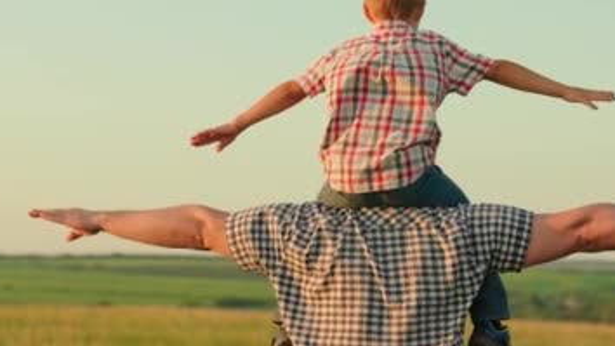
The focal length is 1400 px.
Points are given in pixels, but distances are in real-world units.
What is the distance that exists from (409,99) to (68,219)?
1697 mm

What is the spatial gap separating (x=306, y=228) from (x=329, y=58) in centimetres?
83

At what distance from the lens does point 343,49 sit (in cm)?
652

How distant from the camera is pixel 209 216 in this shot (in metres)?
6.41

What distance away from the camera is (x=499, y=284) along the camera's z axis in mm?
6440

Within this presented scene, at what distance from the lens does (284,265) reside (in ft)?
20.7

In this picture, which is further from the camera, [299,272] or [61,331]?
[61,331]

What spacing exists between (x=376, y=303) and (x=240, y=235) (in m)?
0.68

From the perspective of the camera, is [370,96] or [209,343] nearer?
[370,96]

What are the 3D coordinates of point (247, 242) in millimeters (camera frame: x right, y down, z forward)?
(-270, 313, 6311)

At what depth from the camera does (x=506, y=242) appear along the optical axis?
6.14 meters

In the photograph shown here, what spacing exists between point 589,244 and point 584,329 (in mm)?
25714

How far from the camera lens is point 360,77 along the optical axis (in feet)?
20.8

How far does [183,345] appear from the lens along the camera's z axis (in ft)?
69.9

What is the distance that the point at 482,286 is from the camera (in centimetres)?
638

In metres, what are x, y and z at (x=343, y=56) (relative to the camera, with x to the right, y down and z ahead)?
(0.16, -0.54, 6.46)

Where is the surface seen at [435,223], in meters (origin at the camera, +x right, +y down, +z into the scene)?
(0.56, 0.22, 6.15)

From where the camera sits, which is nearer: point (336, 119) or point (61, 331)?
point (336, 119)

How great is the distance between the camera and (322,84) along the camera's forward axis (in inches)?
254

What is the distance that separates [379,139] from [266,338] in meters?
17.5

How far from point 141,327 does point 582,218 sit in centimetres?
2023
